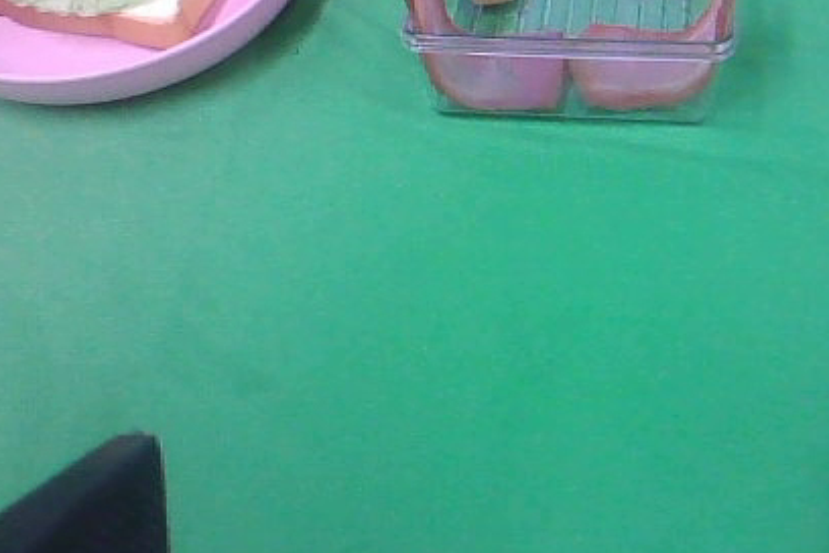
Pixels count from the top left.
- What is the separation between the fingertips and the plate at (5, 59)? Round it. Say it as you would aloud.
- Forty-four centimetres.
